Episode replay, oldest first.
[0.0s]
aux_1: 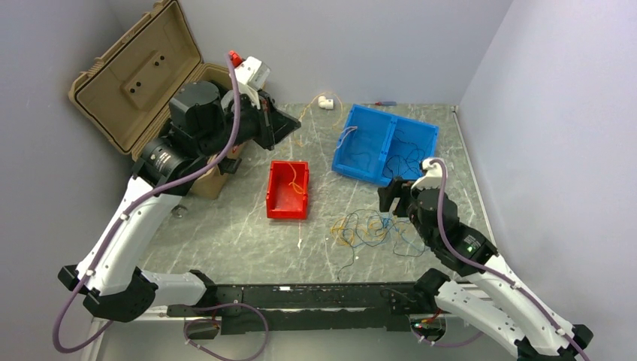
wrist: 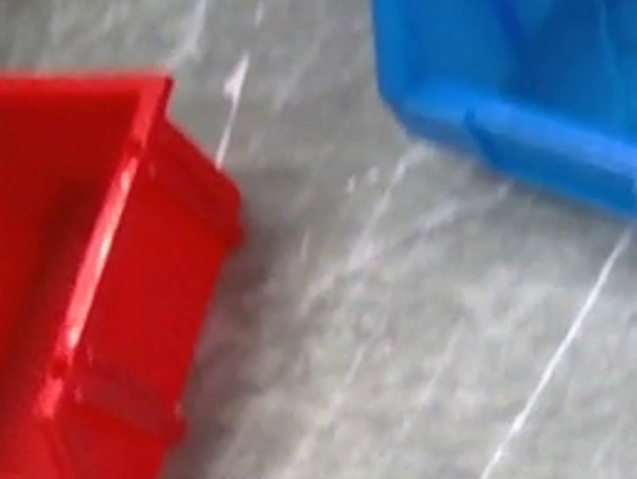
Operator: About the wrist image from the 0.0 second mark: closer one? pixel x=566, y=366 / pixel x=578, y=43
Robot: Pixel x=566, y=366
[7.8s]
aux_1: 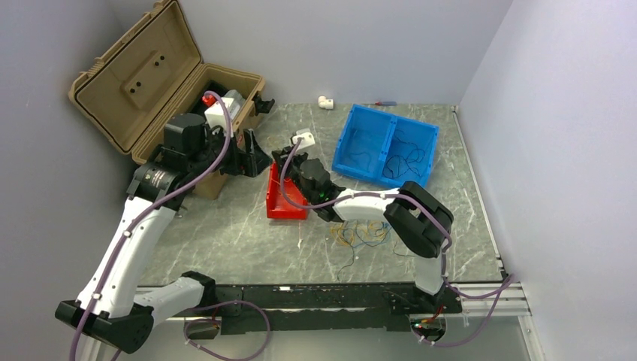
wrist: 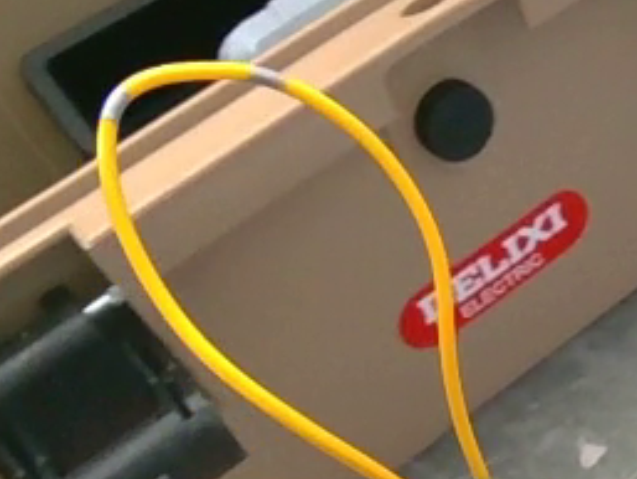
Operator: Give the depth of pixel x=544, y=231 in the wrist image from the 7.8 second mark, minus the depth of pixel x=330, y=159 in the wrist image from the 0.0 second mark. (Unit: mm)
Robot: -131 mm
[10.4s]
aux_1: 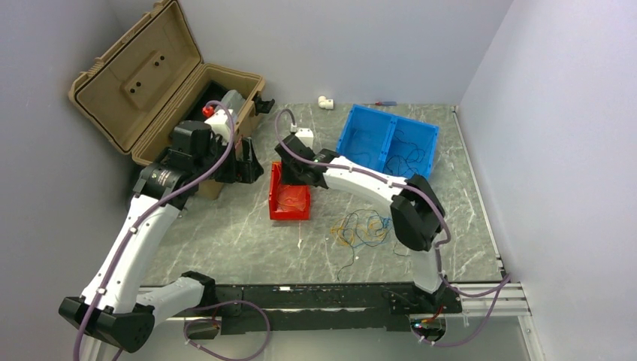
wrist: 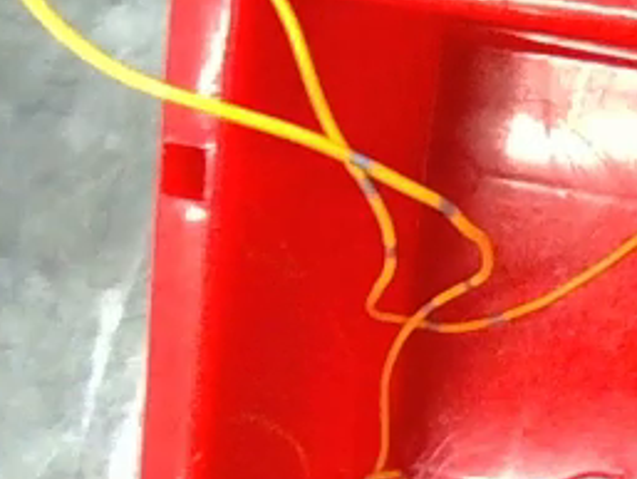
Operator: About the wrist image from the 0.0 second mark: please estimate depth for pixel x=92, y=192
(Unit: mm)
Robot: Around 540 mm
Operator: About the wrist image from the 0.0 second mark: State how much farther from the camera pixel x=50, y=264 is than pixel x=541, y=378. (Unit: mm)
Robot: Around 134 mm
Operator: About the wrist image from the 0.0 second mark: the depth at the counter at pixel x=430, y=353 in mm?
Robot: Around 427 mm
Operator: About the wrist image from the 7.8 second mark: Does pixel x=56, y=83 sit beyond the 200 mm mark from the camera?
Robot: Yes
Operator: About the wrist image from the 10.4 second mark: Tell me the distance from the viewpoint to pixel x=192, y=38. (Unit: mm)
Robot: Around 147 mm
